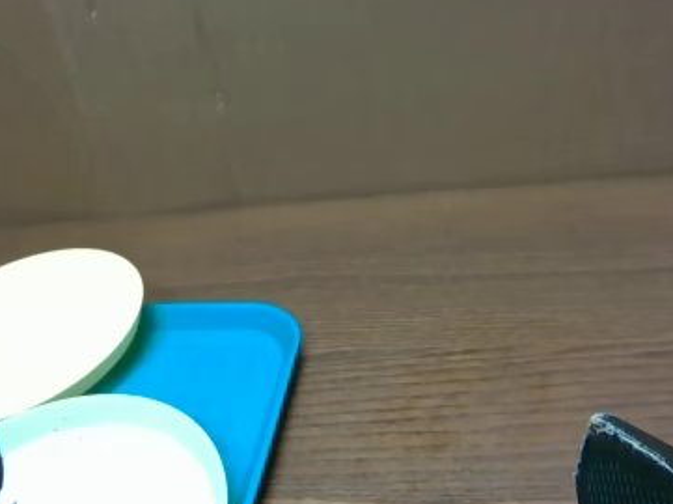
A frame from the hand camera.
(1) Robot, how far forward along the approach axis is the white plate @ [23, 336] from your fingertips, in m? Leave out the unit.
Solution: 0.317
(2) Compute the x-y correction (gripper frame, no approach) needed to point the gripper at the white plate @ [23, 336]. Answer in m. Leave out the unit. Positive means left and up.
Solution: (0.206, -0.204)
